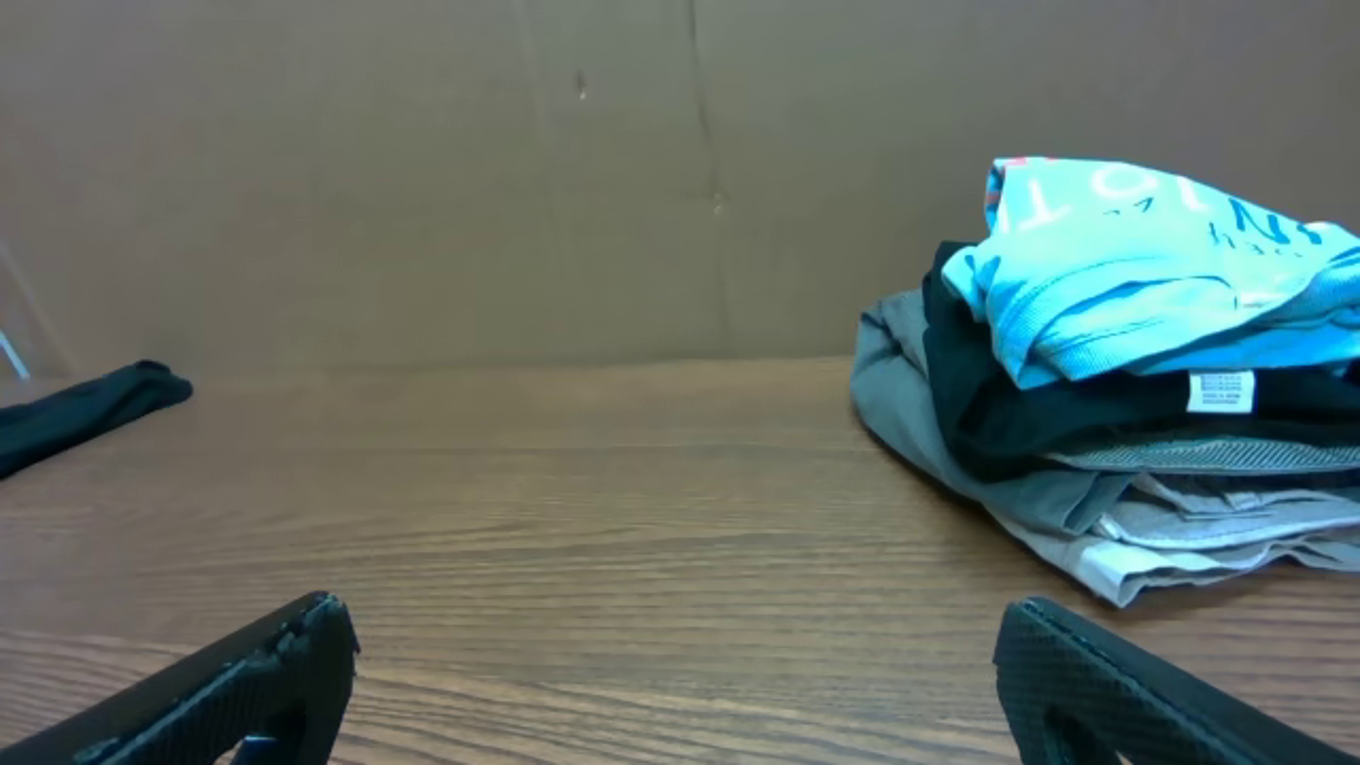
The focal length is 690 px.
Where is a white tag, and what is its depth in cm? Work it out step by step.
Position in the image: (1220, 389)
Endpoints: (1191, 392), (1252, 392)
Apparent span = 1252 − 1191 = 61 px
Real span ≈ 2.5 cm
Depth = focal length × real span ÷ apparent span = 690 × 2.5 ÷ 61 = 28.3 cm
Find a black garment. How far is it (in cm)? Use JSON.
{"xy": [54, 423], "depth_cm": 64.5}
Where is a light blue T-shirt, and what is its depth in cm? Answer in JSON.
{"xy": [1135, 275], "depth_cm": 32.0}
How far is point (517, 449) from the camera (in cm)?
54.2
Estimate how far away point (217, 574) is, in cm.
43.9
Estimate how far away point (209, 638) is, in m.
0.384
